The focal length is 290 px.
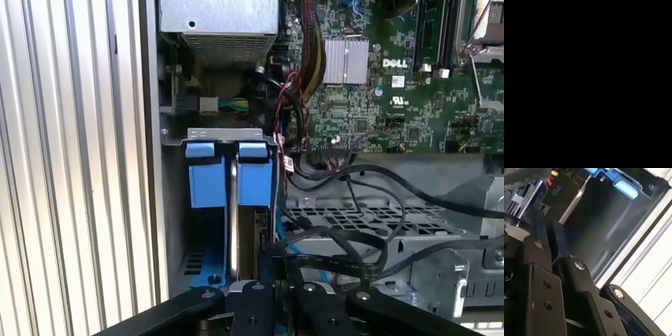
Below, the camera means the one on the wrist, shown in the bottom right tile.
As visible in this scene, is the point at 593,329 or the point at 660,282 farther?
the point at 660,282

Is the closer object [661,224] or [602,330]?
[602,330]

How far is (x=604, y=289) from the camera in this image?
0.126 m

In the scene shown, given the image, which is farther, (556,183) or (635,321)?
(556,183)

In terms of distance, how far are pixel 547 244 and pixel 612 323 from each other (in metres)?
0.050

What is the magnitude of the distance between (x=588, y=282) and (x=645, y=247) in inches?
11.01

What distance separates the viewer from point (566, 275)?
122 mm

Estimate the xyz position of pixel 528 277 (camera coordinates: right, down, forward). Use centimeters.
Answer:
(-1.9, 0.8, 9.3)

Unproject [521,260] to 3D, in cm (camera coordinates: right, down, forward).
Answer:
(-2.5, 0.3, 10.7)

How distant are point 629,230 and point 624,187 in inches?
1.26

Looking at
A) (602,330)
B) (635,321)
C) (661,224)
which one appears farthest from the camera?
(661,224)

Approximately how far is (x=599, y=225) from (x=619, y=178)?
7.0 centimetres

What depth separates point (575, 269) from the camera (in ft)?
0.414

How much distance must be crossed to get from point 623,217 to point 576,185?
0.169ft

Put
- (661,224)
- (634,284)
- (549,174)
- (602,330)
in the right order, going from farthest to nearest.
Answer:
1. (634,284)
2. (661,224)
3. (549,174)
4. (602,330)

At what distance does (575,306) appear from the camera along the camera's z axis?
10.6 cm

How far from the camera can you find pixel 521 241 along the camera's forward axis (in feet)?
0.403

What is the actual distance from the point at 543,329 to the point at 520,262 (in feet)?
0.121

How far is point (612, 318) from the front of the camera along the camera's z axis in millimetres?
97

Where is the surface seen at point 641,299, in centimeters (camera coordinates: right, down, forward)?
(7.1, 6.5, 42.1)

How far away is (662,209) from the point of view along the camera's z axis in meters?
0.193

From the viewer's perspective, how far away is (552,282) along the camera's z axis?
9.8 cm

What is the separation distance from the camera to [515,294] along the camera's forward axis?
9.3 cm
